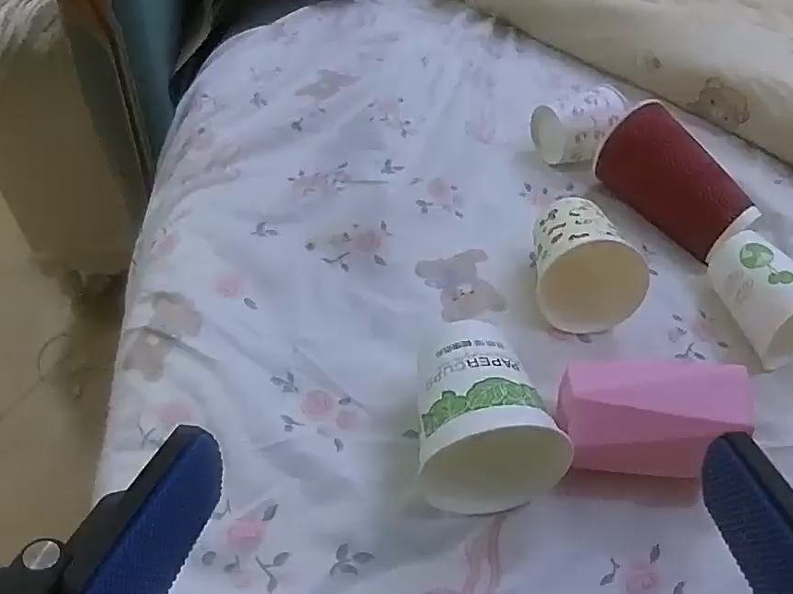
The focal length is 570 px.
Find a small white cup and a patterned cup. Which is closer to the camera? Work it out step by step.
Small white cup: pixel (578, 122), depth ≈ 44.9 cm
Patterned cup: pixel (587, 265), depth ≈ 32.3 cm
Comparison: 32.3 < 44.9
Answer: patterned cup
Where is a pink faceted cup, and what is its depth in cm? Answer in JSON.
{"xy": [656, 418], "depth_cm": 25.5}
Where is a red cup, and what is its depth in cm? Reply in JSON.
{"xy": [675, 182], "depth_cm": 40.5}
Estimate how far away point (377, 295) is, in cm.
36.1
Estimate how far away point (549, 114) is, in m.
0.458
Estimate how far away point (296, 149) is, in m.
0.452
